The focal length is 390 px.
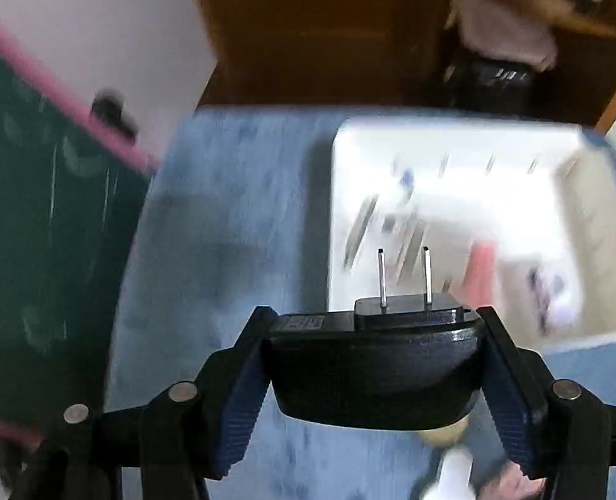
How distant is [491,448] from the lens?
0.309 meters

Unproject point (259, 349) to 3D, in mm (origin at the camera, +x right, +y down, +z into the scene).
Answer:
(-14, 27, 103)

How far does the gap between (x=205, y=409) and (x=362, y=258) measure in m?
0.326

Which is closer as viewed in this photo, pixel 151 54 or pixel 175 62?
pixel 151 54

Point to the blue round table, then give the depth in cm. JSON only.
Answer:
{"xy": [219, 236], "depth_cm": 44.4}

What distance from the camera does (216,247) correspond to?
439mm

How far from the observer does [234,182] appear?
1.553ft

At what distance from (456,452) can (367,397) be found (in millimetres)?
273

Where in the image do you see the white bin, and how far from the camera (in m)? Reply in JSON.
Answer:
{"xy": [598, 249], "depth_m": 0.348}

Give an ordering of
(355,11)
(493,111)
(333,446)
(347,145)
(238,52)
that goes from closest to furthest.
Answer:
(333,446)
(347,145)
(493,111)
(355,11)
(238,52)

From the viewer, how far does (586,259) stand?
1.189ft

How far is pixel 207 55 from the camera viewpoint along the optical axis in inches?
53.79

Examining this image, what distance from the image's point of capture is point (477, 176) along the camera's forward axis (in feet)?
1.410

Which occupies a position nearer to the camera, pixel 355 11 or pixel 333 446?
pixel 333 446

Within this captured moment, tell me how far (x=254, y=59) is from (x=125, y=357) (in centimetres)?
135.6

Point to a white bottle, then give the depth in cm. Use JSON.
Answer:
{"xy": [449, 497], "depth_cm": 28.2}

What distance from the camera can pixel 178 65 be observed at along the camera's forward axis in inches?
46.20

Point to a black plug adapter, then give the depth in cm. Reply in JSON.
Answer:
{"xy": [374, 371], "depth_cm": 9.6}

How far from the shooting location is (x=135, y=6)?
0.855m

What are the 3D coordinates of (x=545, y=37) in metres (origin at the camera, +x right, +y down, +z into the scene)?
(0.625, -0.574, 0.787)

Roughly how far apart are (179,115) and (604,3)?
131.9 cm
